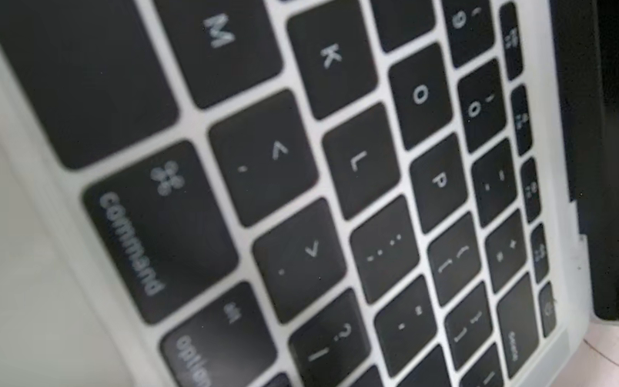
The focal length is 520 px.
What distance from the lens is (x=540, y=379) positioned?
151mm

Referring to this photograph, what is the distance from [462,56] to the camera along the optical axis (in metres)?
0.108

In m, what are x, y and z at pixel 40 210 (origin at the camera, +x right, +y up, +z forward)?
(-0.032, -0.002, 0.068)

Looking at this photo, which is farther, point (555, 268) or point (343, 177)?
point (555, 268)

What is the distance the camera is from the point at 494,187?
4.83 inches

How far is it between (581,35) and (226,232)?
0.107 meters

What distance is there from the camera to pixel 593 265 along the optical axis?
16.0cm

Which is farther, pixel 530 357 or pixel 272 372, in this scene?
pixel 530 357

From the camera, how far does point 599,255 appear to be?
6.18 inches

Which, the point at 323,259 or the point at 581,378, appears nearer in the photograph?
the point at 323,259

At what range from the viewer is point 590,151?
0.469 feet

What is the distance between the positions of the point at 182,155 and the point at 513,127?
0.274 feet

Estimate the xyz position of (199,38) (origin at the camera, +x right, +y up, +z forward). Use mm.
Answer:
(-15, 20, 75)

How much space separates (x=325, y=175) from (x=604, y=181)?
3.99 inches

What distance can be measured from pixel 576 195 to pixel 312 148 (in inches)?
3.89

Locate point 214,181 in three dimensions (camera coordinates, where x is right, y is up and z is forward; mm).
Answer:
(-14, 2, 80)

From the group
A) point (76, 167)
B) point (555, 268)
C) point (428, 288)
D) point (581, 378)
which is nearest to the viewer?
point (76, 167)

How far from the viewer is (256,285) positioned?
87 mm

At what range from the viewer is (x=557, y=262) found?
0.147 metres

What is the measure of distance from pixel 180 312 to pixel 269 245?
0.017m

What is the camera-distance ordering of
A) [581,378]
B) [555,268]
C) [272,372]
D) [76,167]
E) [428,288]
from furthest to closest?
[581,378] > [555,268] > [428,288] > [272,372] > [76,167]

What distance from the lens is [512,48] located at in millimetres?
118

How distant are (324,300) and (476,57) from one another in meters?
0.060
